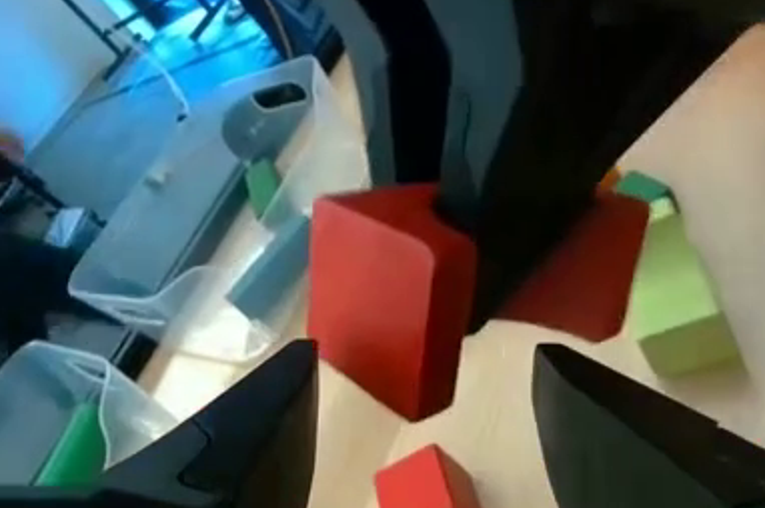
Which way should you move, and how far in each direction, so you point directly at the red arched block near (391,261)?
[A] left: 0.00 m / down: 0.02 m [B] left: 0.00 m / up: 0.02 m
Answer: [B]
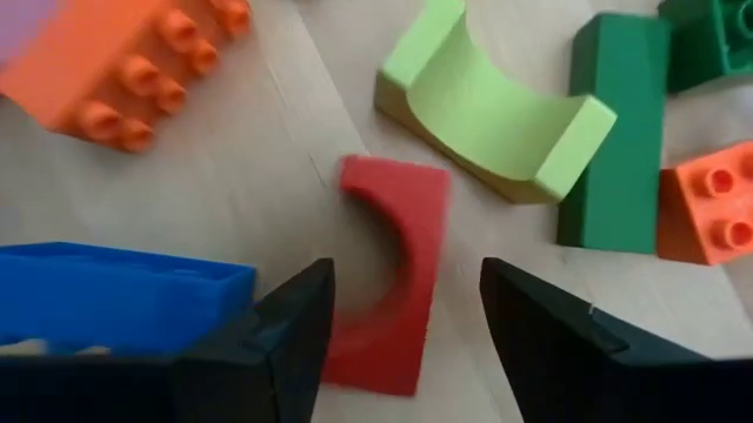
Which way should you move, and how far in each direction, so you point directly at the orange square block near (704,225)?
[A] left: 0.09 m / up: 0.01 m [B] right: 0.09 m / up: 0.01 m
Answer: [B]
